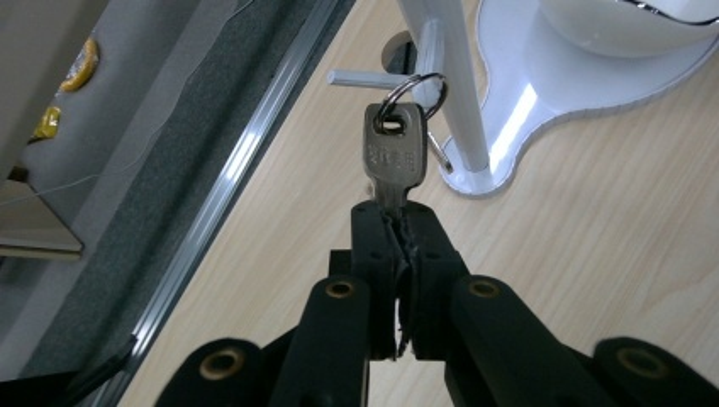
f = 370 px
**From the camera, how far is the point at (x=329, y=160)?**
35.6cm

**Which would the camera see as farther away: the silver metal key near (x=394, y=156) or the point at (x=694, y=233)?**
the point at (x=694, y=233)

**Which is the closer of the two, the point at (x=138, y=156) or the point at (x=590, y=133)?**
the point at (x=590, y=133)

